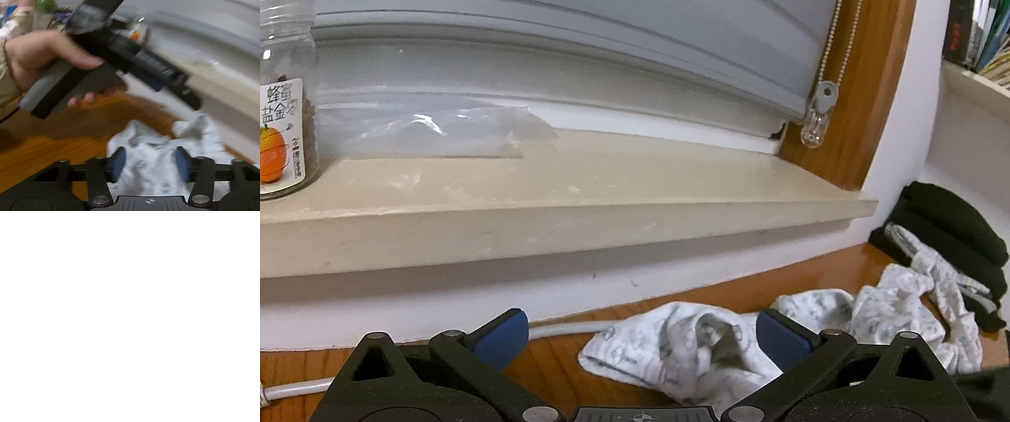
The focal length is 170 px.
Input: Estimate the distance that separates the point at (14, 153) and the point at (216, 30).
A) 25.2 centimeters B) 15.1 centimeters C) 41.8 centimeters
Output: C
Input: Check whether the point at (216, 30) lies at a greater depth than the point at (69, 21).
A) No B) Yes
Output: B
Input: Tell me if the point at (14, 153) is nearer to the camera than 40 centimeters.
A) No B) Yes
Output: B
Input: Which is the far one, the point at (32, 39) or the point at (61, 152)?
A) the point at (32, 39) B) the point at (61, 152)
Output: B
